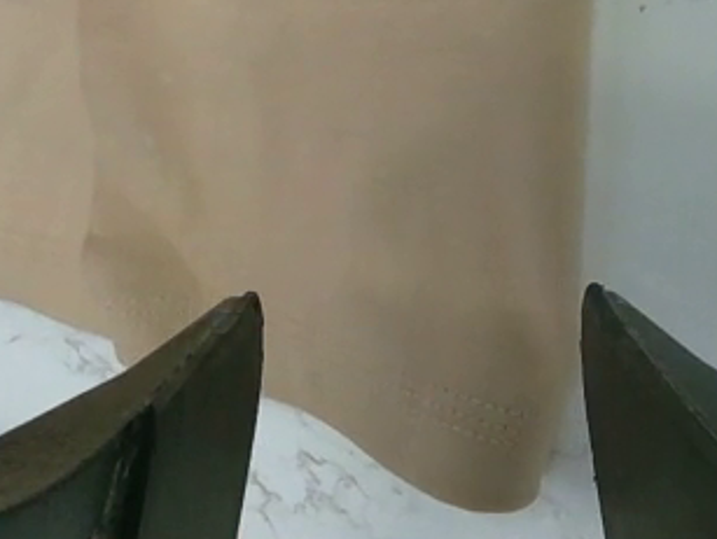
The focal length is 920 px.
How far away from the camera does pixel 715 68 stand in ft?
0.491

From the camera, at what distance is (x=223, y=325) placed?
13.0cm

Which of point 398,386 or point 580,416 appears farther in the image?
point 398,386

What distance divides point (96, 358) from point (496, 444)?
13.1 cm

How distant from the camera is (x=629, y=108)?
160 millimetres

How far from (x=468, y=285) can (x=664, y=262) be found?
0.042 meters

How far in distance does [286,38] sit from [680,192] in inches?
3.57

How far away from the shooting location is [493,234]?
0.184m

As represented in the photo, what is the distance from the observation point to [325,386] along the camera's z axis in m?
0.222

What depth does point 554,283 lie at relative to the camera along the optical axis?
0.590 ft

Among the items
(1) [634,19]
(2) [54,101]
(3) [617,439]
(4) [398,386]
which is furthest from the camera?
(2) [54,101]

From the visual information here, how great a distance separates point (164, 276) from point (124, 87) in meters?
0.049

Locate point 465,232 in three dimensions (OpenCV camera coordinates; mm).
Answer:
(22, -8, 187)

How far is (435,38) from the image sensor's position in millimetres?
178

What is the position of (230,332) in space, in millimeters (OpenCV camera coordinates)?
(-17, 8, 128)

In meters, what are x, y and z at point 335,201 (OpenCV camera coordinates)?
(-0.005, -0.015, 0.204)

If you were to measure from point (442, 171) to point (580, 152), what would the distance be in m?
0.030

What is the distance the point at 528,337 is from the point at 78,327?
146 millimetres

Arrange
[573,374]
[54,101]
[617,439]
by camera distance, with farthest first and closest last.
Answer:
[54,101] > [573,374] > [617,439]

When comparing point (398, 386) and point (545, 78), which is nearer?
point (545, 78)

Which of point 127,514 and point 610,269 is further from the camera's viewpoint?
point 610,269

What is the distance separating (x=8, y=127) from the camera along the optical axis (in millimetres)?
267

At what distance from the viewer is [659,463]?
9.8cm
